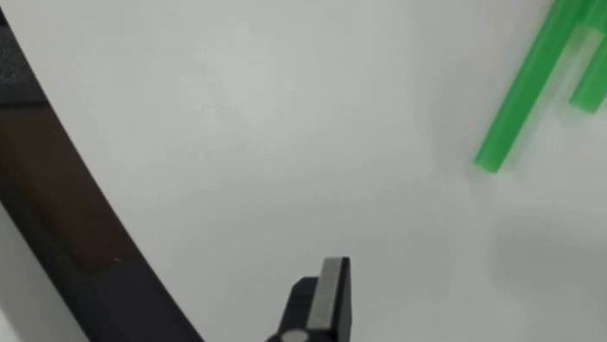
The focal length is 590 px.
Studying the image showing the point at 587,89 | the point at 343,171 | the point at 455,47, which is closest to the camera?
the point at 587,89

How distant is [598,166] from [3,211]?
24.5 cm

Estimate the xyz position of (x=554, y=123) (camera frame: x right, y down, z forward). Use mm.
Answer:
(70, -13, 157)

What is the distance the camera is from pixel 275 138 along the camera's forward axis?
0.206 meters

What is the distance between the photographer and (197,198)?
229mm

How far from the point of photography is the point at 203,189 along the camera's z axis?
226mm

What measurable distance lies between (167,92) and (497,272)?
134mm

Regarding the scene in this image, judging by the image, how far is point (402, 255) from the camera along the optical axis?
188mm

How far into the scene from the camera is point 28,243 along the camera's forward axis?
0.291 metres

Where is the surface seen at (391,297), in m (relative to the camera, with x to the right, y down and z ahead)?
(0.029, 0.042, 0.193)

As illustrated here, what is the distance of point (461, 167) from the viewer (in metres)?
0.173

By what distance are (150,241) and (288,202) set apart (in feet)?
0.226

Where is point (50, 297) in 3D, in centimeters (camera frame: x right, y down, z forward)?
(-10.6, 5.5, 26.8)

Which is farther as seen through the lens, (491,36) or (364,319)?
(364,319)

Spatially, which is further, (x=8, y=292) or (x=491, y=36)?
(x=8, y=292)

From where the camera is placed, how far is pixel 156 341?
261mm

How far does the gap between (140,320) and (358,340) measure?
111 mm

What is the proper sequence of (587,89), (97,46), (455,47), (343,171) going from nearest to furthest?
(587,89) → (455,47) → (343,171) → (97,46)

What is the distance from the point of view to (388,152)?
185 mm

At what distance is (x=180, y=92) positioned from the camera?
22.4 centimetres

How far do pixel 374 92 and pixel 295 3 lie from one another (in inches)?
1.52

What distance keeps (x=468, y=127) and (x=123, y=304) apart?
181mm
